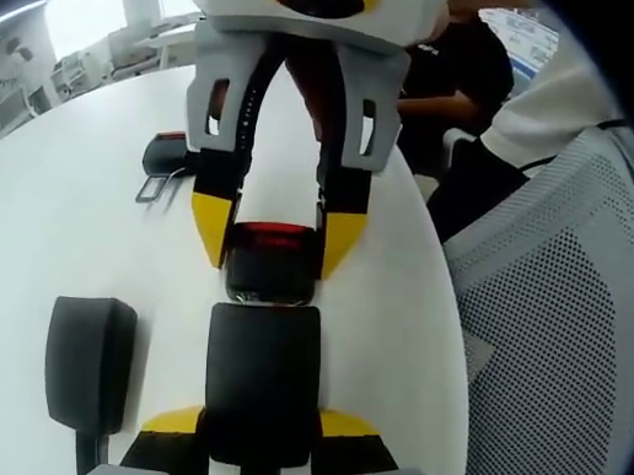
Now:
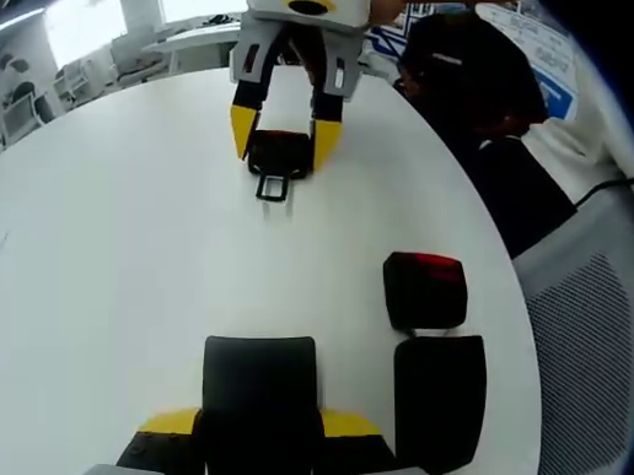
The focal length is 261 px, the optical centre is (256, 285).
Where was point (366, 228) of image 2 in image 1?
hidden
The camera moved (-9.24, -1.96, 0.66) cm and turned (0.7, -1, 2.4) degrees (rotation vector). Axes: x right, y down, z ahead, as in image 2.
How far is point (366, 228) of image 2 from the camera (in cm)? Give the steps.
In image 1: hidden, so can't triangulate
Estimated depth ≈ 17.7 cm
